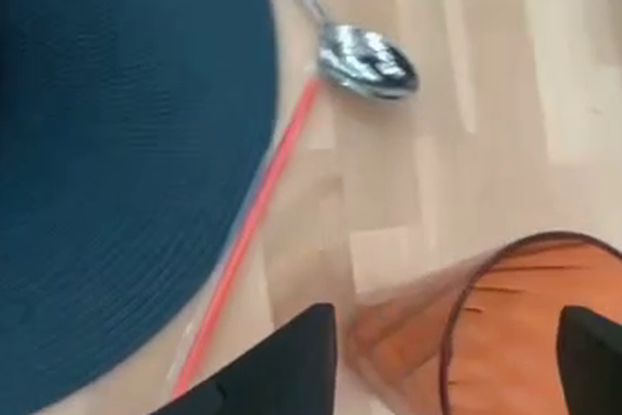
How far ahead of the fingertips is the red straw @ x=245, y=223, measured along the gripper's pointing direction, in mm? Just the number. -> 199
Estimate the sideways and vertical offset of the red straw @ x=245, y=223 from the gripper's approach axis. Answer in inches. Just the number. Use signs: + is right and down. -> [-3.4, 1.9]
